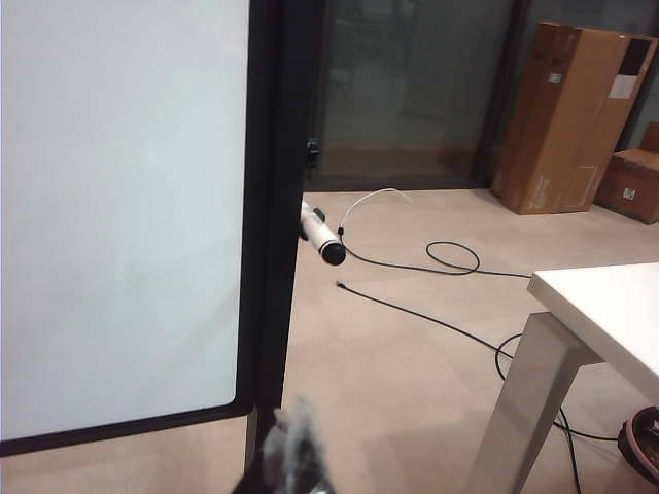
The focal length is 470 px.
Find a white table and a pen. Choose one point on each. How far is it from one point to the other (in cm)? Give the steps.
White table: at (608, 304), depth: about 44.9 cm
Pen: at (323, 237), depth: about 29.0 cm
Difference across the image: about 27.4 cm
Depth difference = 44.9 - 29.0 = 15.9 cm
Distance = sqrt(difference across the image^2 + depth difference^2) = sqrt(27.4^2 + 15.9^2) = 31.7 cm
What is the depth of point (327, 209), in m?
2.384
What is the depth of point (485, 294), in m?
1.851
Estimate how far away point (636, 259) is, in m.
2.340
